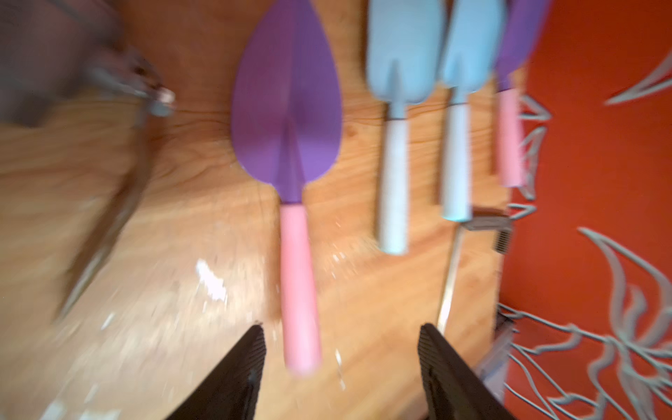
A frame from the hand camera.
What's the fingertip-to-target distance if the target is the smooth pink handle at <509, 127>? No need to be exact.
29 cm
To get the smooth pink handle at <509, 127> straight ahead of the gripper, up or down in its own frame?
up
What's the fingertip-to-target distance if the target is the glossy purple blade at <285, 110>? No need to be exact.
12 cm
